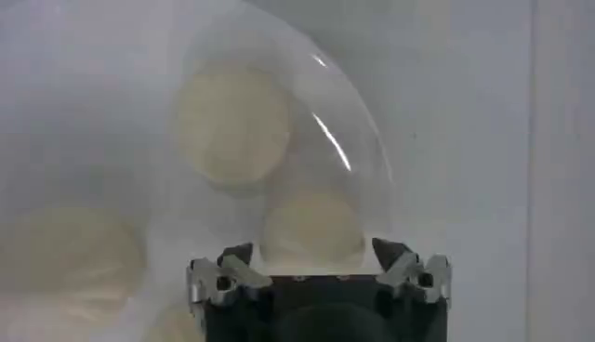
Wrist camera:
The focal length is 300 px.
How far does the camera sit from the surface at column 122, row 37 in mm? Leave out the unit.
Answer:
184
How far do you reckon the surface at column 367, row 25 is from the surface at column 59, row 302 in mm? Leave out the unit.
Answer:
295
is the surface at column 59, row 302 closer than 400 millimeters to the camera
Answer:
Yes.
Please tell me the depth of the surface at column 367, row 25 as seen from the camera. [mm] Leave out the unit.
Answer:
249
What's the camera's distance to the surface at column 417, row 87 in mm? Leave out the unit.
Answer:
265
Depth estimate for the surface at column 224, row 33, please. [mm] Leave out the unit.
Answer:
198
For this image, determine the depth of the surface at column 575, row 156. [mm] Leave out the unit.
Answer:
324
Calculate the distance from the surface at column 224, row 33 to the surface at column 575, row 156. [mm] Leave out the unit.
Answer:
377
